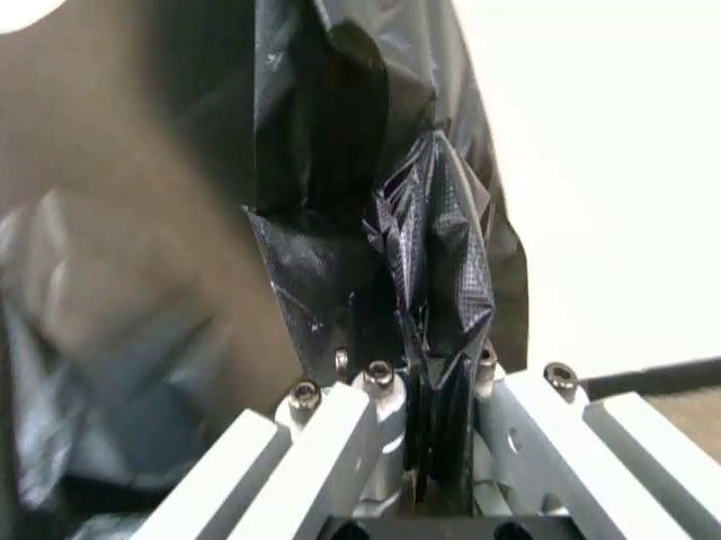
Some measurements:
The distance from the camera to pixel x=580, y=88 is 35.2 centimeters.
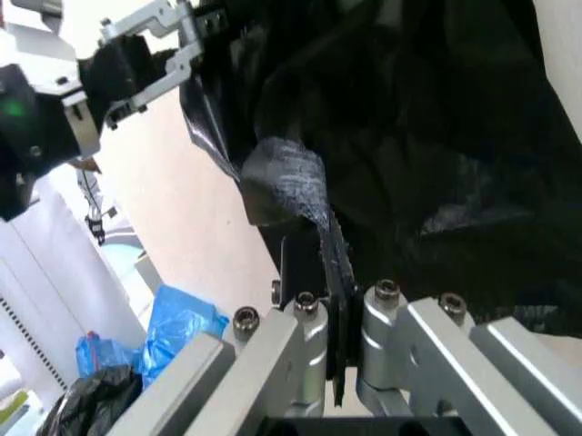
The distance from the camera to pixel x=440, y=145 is 27.8 centimeters.
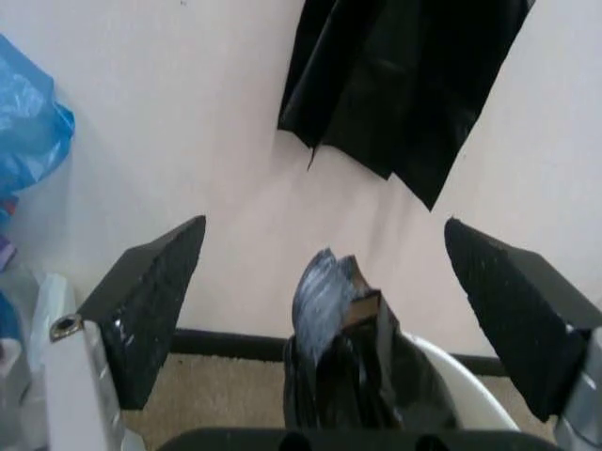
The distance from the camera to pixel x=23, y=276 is 47.3 centimeters.
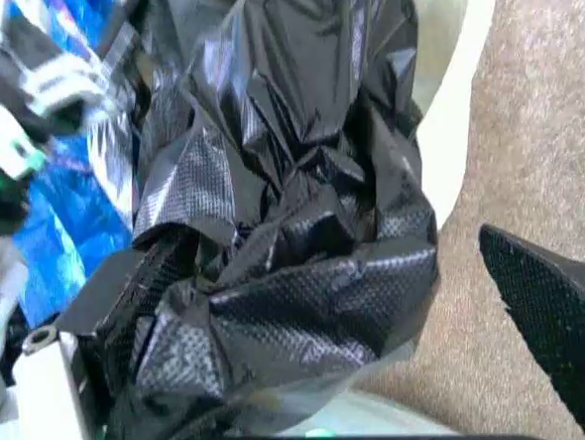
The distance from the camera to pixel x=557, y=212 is 34.0 centimeters.
